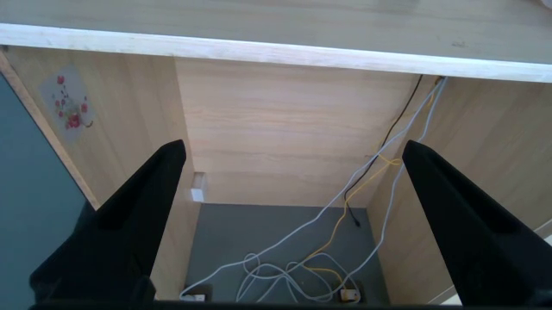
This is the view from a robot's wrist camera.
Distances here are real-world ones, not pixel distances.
The distance from the spot at pixel x=282, y=94 to the spot at pixel x=447, y=138 is 19.4in.
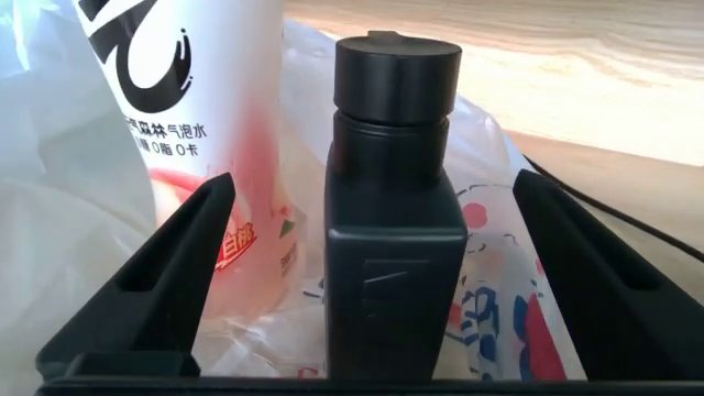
The distance from the spot at pixel x=244, y=79 to the spot at pixel x=576, y=330 is 5.1in.
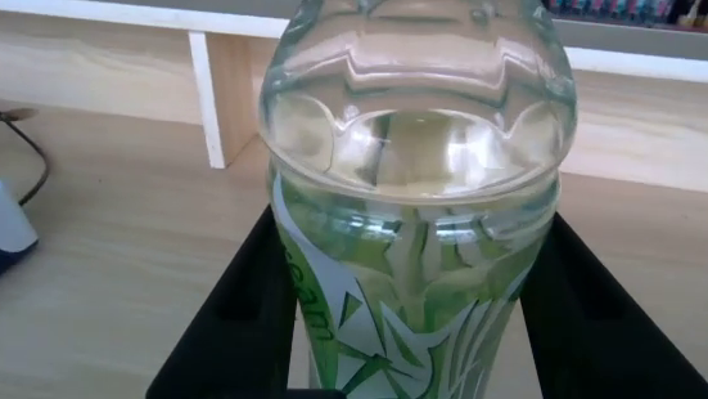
The distance from the spot at pixel x=21, y=214 to the spot at pixel x=123, y=323 is 5.8in.
